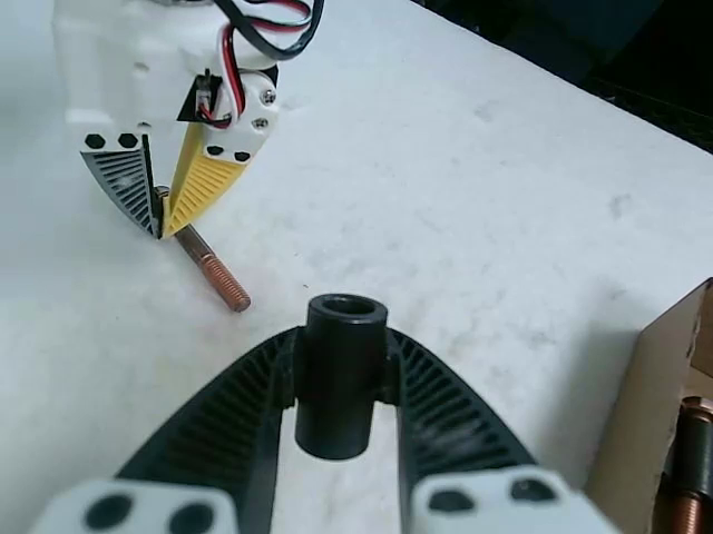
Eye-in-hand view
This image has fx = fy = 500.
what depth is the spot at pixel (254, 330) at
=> roughly 8.9in
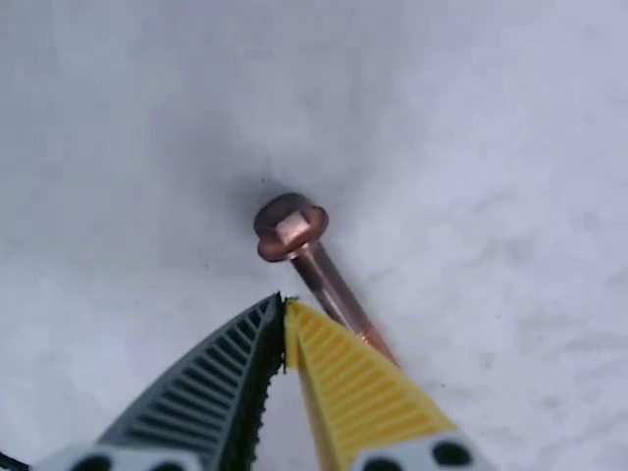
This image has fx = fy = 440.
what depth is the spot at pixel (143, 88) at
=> roughly 4.5in
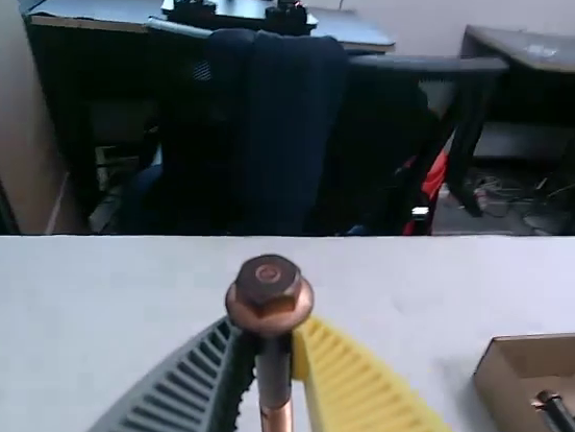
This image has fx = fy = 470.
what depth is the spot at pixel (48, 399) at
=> roughly 14.5in
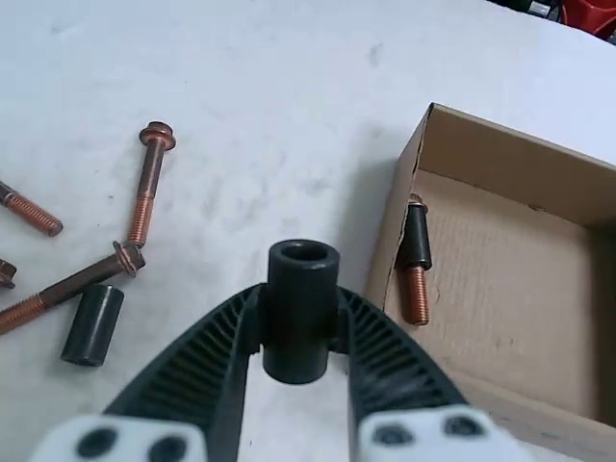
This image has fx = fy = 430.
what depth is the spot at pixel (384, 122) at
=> roughly 12.0in
